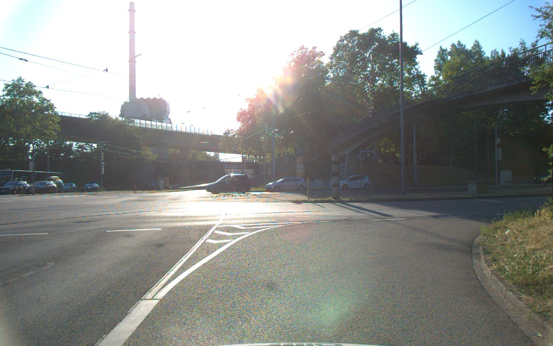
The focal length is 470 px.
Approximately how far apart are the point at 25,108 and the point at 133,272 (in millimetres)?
82315

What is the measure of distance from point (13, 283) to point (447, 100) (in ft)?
101

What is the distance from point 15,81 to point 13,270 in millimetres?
82992

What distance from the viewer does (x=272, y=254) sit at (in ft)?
29.8

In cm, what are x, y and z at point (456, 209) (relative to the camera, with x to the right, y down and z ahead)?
(778, 167, 2065)

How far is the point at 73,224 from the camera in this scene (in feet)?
48.2

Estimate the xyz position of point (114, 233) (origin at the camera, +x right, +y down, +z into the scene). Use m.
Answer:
(-4.42, 1.61, 12.32)

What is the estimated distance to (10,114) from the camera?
7698 centimetres

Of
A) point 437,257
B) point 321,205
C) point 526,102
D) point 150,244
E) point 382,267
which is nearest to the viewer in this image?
point 382,267

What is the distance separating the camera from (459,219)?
1665cm

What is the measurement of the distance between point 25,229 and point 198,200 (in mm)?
14438

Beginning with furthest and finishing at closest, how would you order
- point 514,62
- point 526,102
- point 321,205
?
point 526,102 → point 514,62 → point 321,205

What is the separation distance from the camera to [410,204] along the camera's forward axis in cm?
2382

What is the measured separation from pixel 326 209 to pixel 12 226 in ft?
40.2

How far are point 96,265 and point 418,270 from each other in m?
5.53

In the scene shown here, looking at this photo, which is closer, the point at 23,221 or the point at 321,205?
the point at 23,221

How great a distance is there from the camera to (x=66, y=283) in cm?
667

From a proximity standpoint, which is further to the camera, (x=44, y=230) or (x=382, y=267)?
(x=44, y=230)

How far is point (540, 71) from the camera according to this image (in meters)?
11.6

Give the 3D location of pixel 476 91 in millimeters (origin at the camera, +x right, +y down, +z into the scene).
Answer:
(12043, -4615, 28641)

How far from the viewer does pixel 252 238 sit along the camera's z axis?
11385 mm

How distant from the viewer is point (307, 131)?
76.4 metres

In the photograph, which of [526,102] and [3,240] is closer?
[3,240]
